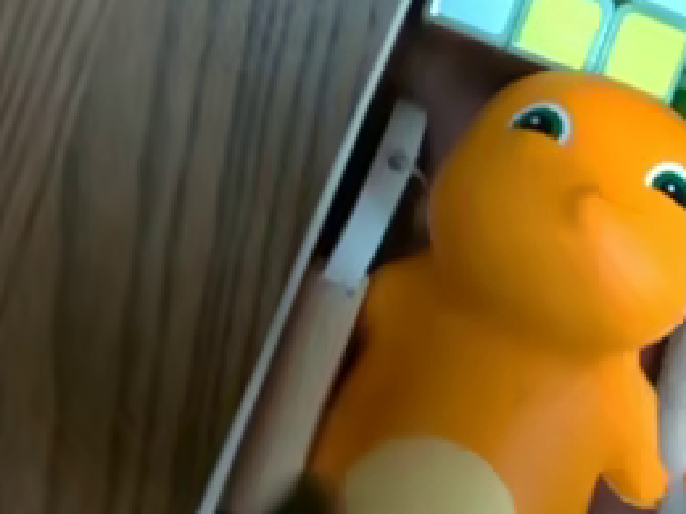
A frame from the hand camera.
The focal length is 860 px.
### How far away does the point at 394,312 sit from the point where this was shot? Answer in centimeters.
Depth: 18.8 cm.

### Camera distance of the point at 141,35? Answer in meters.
Around 0.235 m.

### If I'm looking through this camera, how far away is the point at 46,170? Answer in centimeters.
Looks like 24.3 cm.

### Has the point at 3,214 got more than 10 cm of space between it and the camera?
yep

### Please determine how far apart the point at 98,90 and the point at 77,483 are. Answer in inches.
The distance is about 4.3 in.

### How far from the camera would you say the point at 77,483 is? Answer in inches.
I'd say 10.2 in.

